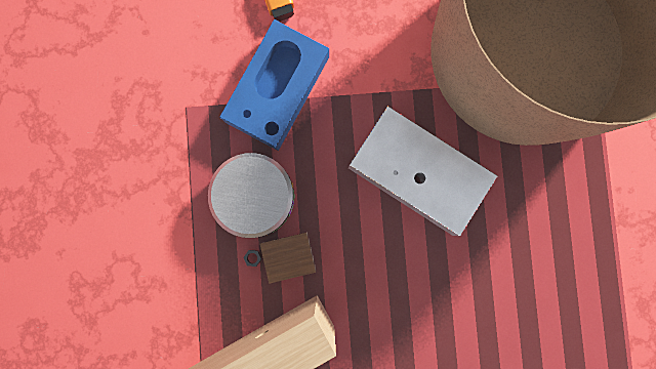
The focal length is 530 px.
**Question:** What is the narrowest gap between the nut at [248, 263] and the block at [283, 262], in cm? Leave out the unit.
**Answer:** 0.4

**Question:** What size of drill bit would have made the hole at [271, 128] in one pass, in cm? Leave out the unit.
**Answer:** 1.4

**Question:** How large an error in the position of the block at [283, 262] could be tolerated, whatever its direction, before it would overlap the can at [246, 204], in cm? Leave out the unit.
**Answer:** 0.7

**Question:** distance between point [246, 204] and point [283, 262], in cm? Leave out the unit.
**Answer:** 6.9

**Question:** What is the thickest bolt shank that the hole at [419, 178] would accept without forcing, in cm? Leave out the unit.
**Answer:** 1.2

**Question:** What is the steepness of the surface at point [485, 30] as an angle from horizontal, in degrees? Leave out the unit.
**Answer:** 0

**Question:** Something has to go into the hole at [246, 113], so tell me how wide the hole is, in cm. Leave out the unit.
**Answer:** 0.9

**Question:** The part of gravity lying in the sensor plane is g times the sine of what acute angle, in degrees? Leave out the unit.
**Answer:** 4

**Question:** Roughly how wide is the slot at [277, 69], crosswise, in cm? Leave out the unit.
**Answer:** 3.2

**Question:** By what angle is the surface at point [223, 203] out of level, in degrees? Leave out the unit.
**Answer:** 0

